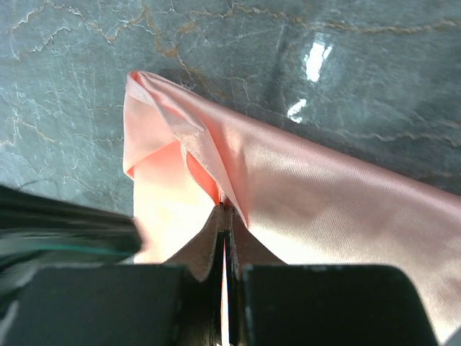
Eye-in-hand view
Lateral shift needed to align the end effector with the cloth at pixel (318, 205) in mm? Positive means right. 40
